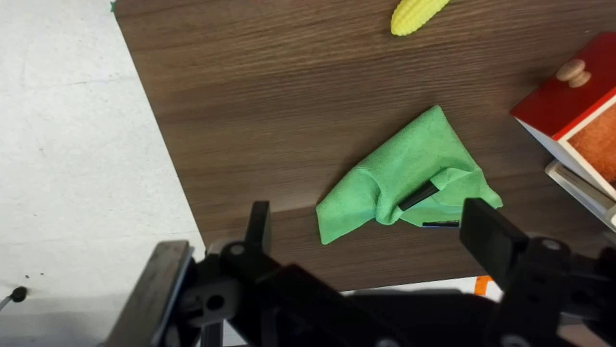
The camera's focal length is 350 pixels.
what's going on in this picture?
a black gripper is over a dark wooden surface with a crumpled green cloth, a yellow corn-like item and a red drawer-like box with a wooden knob.
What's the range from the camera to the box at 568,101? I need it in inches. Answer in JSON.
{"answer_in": 14.2}
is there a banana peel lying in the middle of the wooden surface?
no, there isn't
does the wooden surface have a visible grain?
yes, it does
